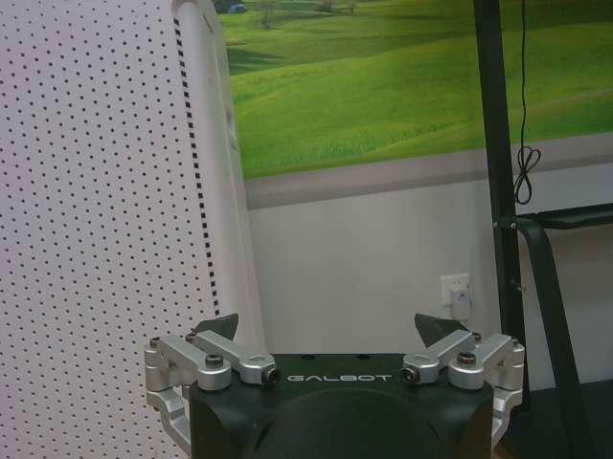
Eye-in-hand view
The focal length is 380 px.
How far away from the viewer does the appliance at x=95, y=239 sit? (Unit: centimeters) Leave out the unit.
51.6
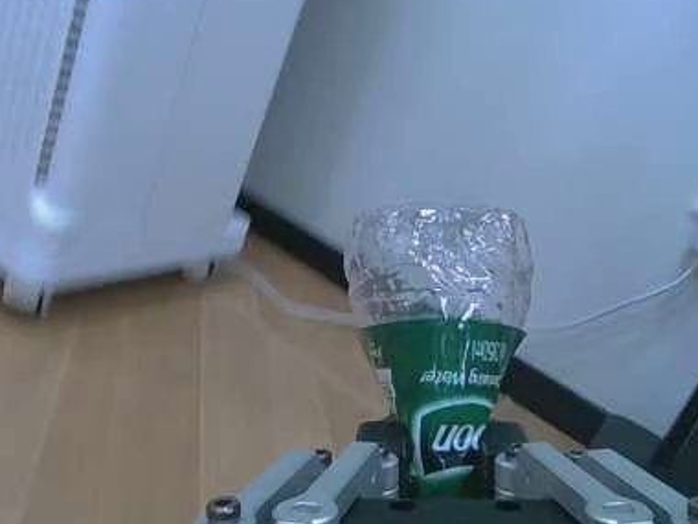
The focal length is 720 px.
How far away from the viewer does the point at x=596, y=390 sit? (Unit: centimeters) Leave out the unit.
95.6
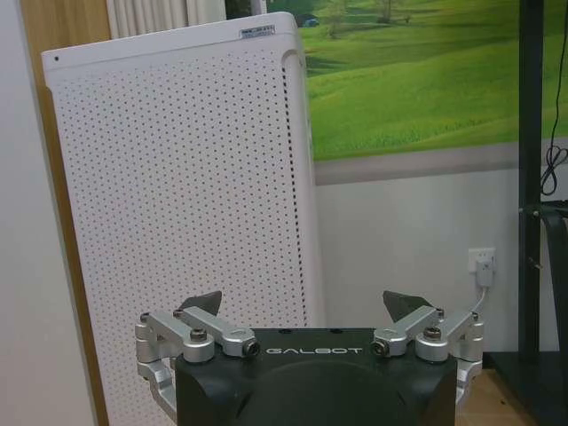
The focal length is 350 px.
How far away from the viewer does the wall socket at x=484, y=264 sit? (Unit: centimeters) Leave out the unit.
113.5
